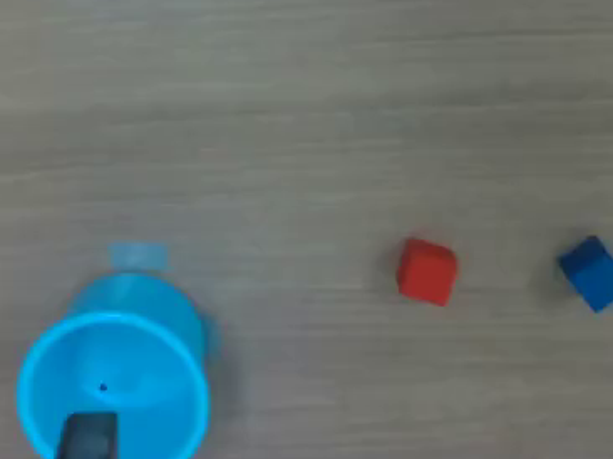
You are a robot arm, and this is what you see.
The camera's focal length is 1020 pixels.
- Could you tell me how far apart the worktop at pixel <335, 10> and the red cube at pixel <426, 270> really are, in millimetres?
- 147 mm
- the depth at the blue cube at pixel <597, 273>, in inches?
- 21.3 in
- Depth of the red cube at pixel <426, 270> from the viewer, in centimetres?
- 54.9 cm
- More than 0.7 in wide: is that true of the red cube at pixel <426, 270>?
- yes
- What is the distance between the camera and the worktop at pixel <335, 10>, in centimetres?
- 54.9 cm
